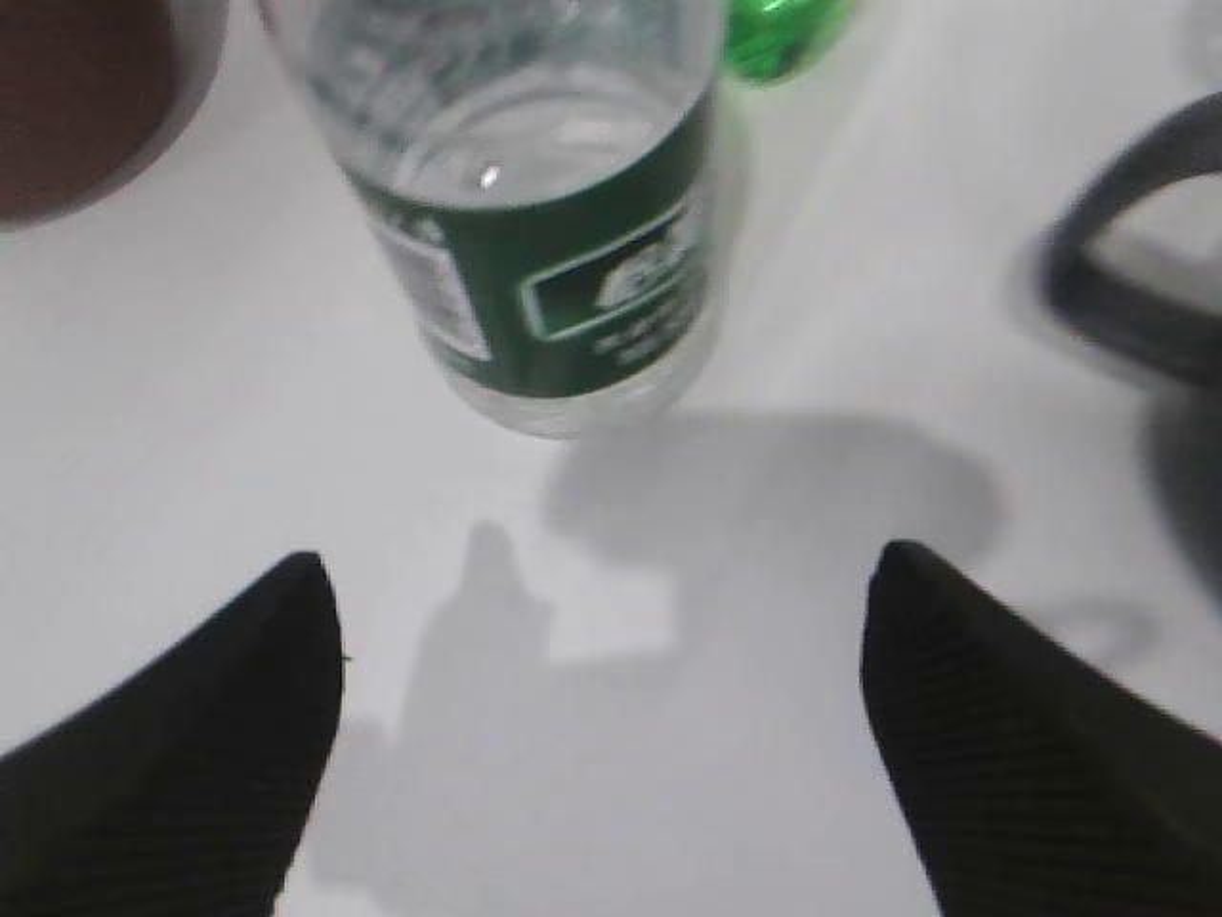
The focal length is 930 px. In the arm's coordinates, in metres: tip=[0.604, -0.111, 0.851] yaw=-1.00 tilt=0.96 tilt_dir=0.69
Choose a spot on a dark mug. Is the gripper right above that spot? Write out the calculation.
Dark mug: at (1138, 323)
Where the gripper would land: (628, 663)
Offset right in the image ≈ 0.085 m
Offset up in the image ≈ 0.051 m
Image right, in the arm's axes = (cos(yaw), sin(yaw)) = (cos(-1.00), sin(-1.00)) = (0.540, -0.841)
Image up, in the arm's axes = (-sin(yaw), cos(yaw)) = (0.841, 0.540)
Move = offset right · image right + offset up · image up = 0.085 · (0.540, -0.841) + 0.051 · (0.841, 0.540) = (0.089, -0.044) m
Target = tip + move = (0.604, -0.111) + (0.089, -0.044) = (0.693, -0.155) m
Distance to move = √(0.089² + (-0.044)²) = 0.099 m
Lined up (within 0.02 m)? 0.099 ≥ 0.02, so no
